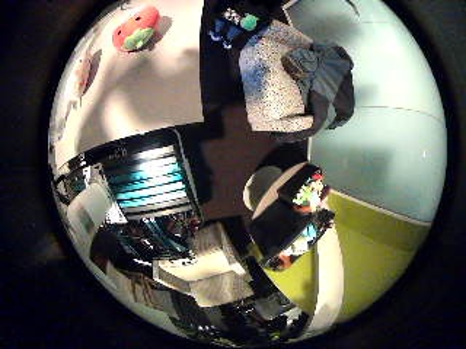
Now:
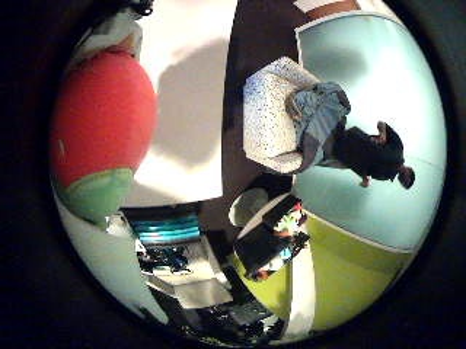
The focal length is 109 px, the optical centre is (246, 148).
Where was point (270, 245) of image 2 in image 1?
[290, 222]
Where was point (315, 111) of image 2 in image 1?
[316, 67]
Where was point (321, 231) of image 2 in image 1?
[345, 207]
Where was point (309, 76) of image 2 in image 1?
[302, 36]
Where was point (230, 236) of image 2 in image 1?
[247, 221]
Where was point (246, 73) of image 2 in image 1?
[239, 48]
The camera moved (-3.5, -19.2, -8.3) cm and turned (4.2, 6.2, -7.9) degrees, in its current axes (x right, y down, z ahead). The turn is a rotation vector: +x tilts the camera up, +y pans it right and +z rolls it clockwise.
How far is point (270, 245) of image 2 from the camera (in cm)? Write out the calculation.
In image 1: (290, 222)
Lens distortion: too large to triangulate
Depth by eye: about 60.2 cm
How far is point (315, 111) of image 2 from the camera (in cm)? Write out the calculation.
In image 1: (316, 67)
Lens distortion: too large to triangulate
Depth by eye: about 86.4 cm
